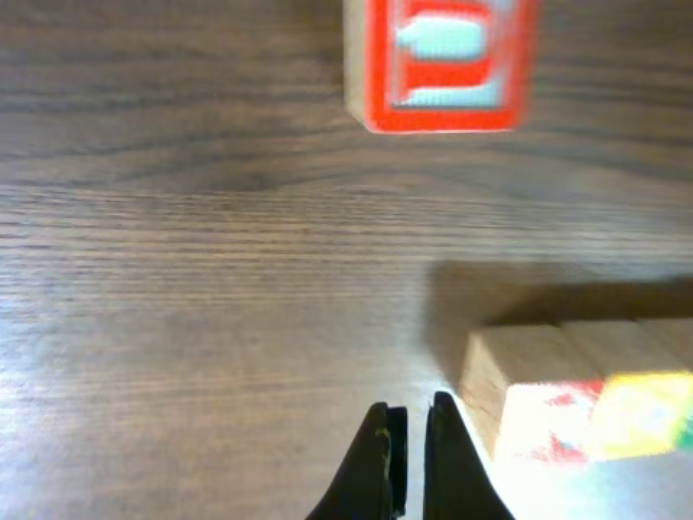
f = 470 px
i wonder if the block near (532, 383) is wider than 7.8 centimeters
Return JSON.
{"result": false}
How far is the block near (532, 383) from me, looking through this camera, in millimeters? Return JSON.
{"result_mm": 126}
